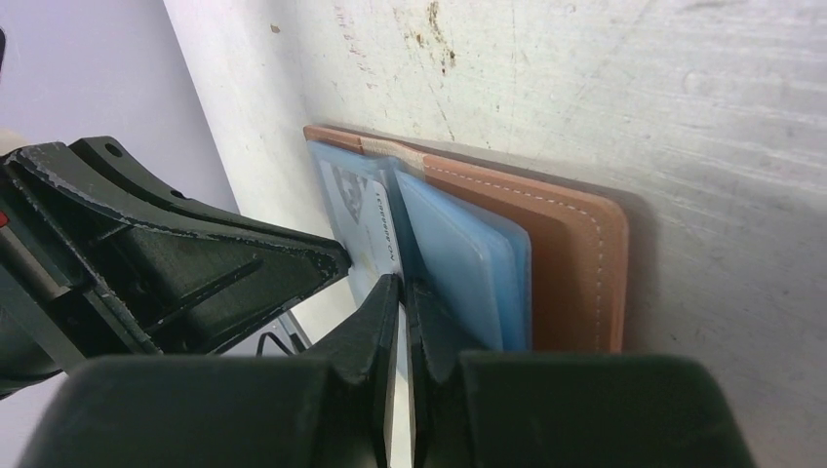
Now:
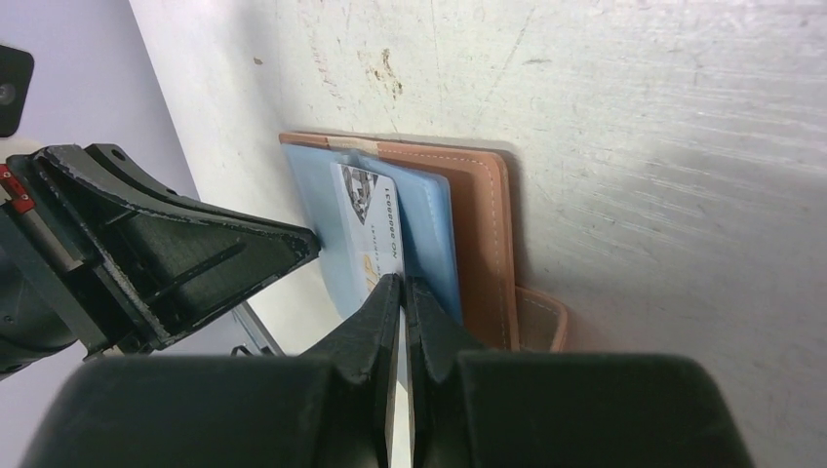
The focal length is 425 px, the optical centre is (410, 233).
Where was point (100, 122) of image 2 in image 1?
[127, 99]
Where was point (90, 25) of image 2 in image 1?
out of view
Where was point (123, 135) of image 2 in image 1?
[149, 113]
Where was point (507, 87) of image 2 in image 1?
[639, 54]
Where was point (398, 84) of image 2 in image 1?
[449, 53]
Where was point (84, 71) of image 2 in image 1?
[109, 46]
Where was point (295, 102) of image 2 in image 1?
[316, 79]
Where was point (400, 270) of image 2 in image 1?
moved
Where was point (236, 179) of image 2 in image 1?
[259, 163]
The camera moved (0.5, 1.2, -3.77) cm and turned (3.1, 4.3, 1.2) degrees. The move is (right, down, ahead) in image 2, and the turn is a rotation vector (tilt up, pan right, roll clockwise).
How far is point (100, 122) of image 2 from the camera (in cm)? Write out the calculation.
Match in image 1: (127, 99)
Lens distortion: small
Corrected for the turn = (127, 99) rotated by (-3.1, -4.3, -1.2) degrees = (81, 124)
Parallax in x = 81 - 100 = -19 px
Pixels from centre = 81 - 410 = -329 px
Depth = (focal length · move right - pixels from centre · move ahead) / parallax = (425 · 0.5 - (-329) · (-3.77)) / (-19) = (212.5 - 1240.33) / (-19) = -1027.83 / (-19) = 54.1 cm
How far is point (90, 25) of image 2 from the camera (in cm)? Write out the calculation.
Match in image 1: out of view, so can't triangulate
Depth by eye ≈ 51.3 cm
